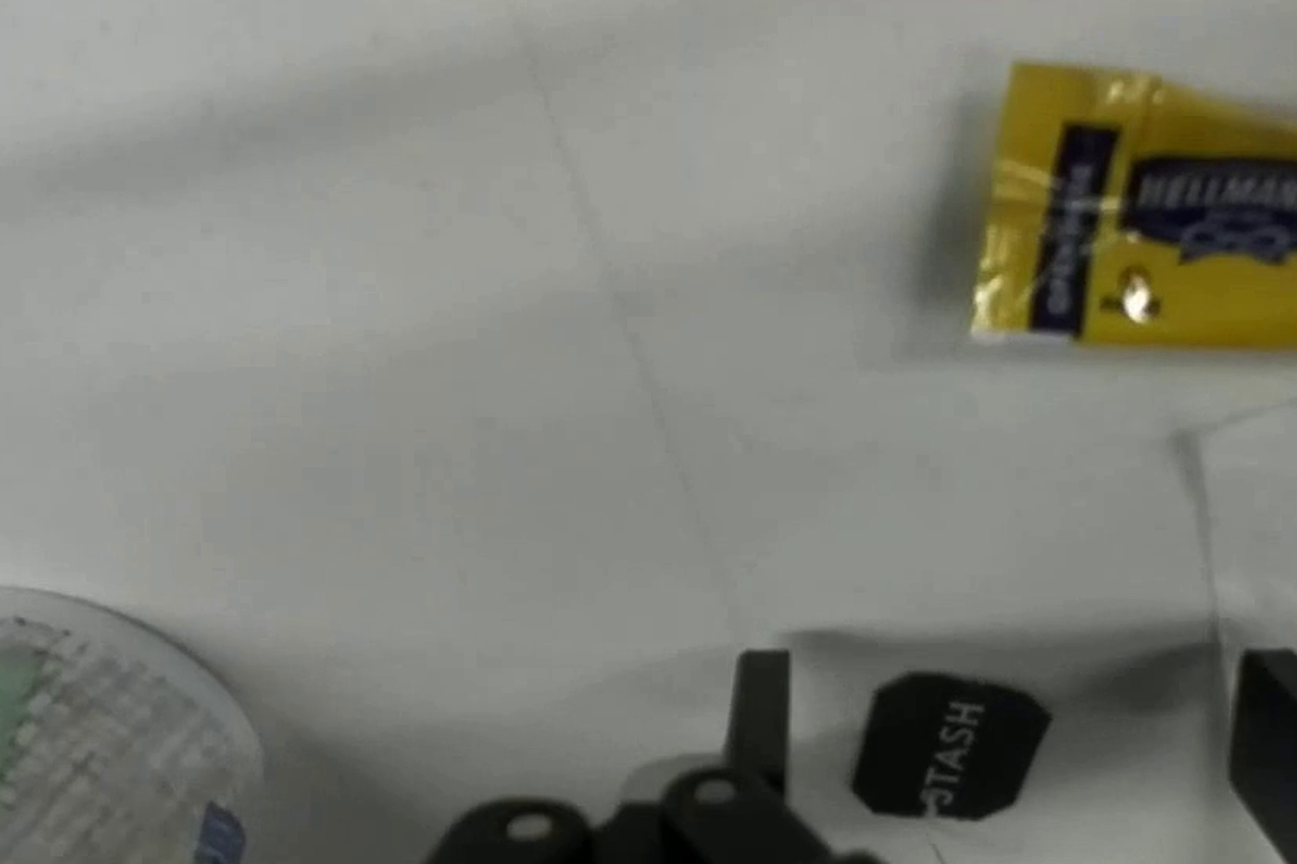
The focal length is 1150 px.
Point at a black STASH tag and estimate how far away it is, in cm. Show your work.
Position in the image: (952, 729)
Edges: (864, 734), (1029, 766)
Size in pixels = sqrt((1029 - 864)^2 + (766 - 734)^2) = 168 px
Real size: about 2.9 cm
Depth = focal length * real size / size in pixels = 1150 * 2.9 / 168 = 19.9 cm
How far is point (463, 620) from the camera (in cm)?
17.2
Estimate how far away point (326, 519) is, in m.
0.160
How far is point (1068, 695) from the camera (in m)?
0.182
